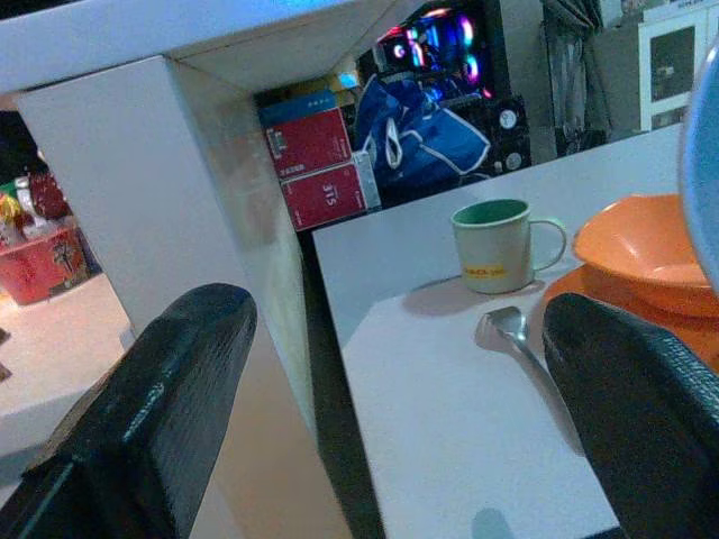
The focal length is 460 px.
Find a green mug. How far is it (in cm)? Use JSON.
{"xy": [494, 244], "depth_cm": 45.5}
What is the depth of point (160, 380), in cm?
6.5
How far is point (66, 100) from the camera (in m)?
0.268
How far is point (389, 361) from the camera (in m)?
0.434
